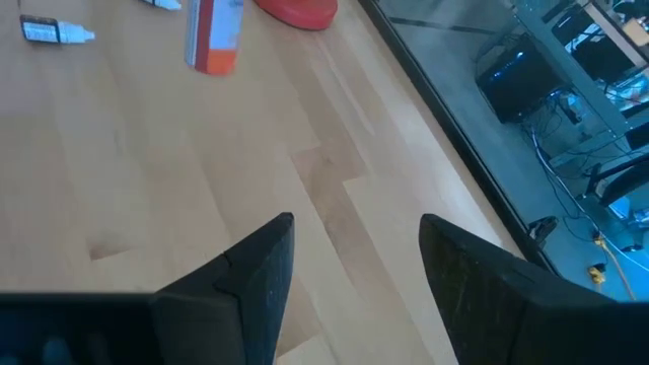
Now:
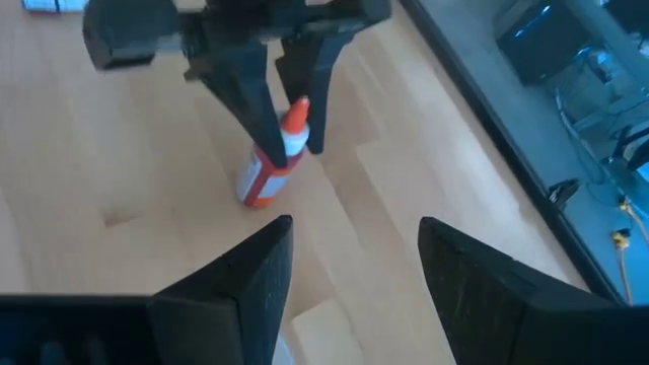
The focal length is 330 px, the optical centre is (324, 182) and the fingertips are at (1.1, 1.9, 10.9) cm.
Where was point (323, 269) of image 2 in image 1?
[311, 305]
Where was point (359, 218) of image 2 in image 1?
[347, 254]
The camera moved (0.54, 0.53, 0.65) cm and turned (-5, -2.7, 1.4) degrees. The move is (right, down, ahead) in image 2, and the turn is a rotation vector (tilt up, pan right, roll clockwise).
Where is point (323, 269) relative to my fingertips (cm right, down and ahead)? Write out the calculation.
Same point in image 1: (311, 305)
Lens distortion: small
Without the rotation = (311, 305) rotated by (5, 2.7, -1.4) degrees = (329, 273)
Disparity in x = 329 − 323 = 6 px, too small to triangulate
Depth by eye ≈ 27.9 cm
Right of the camera = (x − centre x) × depth ÷ focal length = (323 − 324) × 27.9 ÷ 330 = -0.1 cm
Down from the camera = (y − centre y) × depth ÷ focal length = (269 − 182) × 27.9 ÷ 330 = 7.4 cm
From the fingertips = (right, down, depth) − fingertips = (-0.1, 7.4, 27.9) − (1.1, 1.9, 10.9) = (-1.2, 5.5, 17.0) cm
Would closing now pinch that exact spot? no
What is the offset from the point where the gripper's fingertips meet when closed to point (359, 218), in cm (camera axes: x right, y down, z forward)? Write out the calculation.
Same point in image 1: (347, 254)
Lens distortion: small
Without the rotation = (347, 254) rotated by (5, 2.7, -1.4) degrees = (364, 224)
Disparity in y = 224 − 218 = 6 px, too small to triangulate
Depth by eye ≈ 31.8 cm
Right of the camera = (x − centre x) × depth ÷ focal length = (359 − 324) × 31.8 ÷ 330 = 3.4 cm
Down from the camera = (y − centre y) × depth ÷ focal length = (218 − 182) × 31.8 ÷ 330 = 3.5 cm
From the fingertips = (right, down, depth) − fingertips = (3.4, 3.5, 31.8) − (1.1, 1.9, 10.9) = (2.3, 1.6, 20.9) cm
Would closing now pinch that exact spot? no
